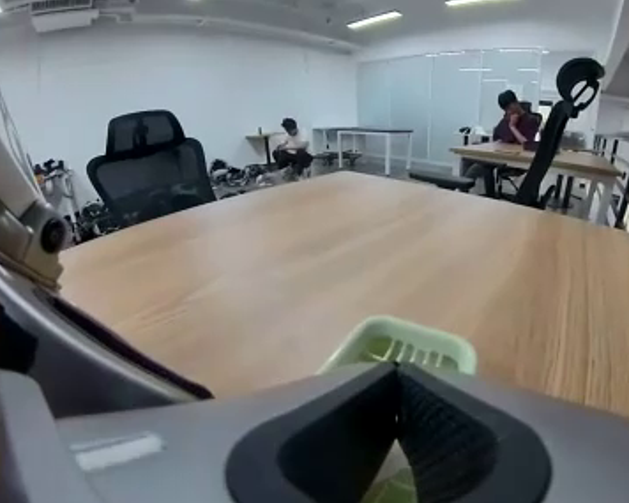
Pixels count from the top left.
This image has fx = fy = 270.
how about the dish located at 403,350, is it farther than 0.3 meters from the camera No.
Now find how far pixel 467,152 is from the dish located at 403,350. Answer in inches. 57 inches.
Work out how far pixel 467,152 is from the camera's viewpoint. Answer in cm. 124 centimeters.
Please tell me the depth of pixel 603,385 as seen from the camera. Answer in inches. 4 inches.
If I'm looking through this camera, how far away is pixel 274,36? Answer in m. 4.64 meters.
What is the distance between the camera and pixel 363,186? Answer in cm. 65 centimeters.
